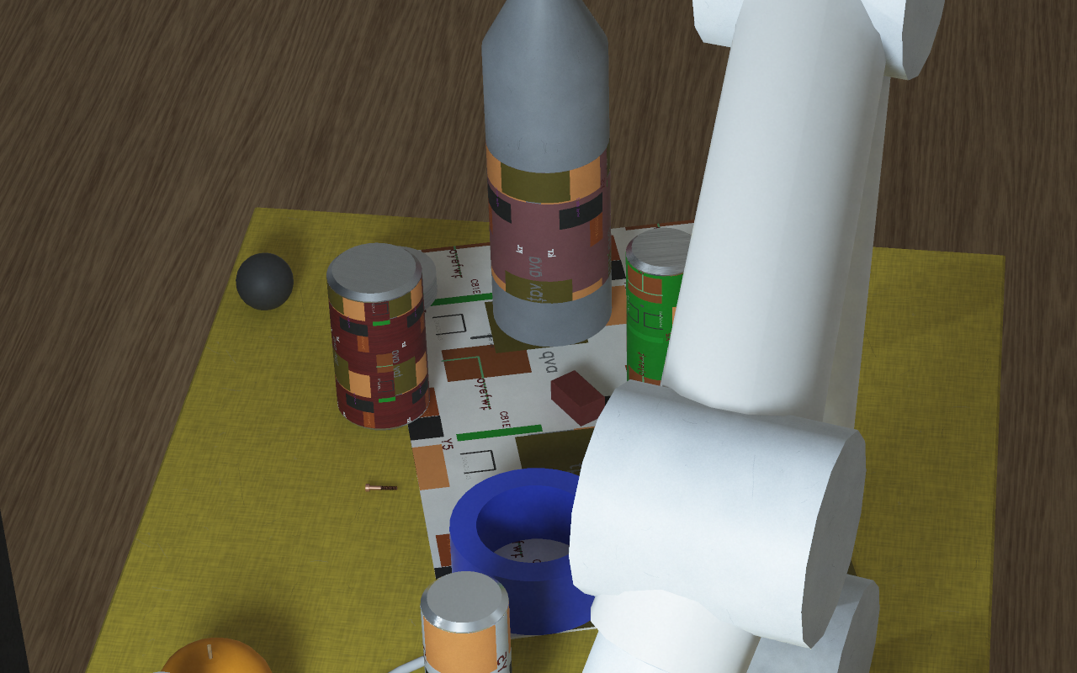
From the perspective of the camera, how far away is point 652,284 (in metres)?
2.08

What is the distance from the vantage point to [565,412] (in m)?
2.16

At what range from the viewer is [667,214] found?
395.6 cm

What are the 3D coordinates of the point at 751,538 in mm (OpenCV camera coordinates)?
(98, 93, 1398)

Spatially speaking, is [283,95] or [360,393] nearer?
[360,393]

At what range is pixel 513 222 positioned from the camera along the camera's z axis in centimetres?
216.3

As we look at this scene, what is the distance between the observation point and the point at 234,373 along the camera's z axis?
221.1cm

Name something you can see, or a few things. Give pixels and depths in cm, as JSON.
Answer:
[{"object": "can", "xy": [379, 336], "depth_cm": 209.6}, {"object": "ball", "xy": [264, 281], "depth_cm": 224.0}]

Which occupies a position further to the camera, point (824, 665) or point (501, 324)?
point (501, 324)

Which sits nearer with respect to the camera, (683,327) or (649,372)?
(683,327)

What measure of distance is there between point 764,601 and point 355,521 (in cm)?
71.4

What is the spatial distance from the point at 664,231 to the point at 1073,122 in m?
2.10

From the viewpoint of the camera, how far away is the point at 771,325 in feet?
4.80

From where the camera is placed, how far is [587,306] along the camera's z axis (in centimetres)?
221.1

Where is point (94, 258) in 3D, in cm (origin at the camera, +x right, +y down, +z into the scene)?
(-57.0, -10.0, 391.3)

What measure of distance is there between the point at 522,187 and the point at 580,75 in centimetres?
10.0

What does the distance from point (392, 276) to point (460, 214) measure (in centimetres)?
187.8

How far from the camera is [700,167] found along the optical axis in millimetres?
4037
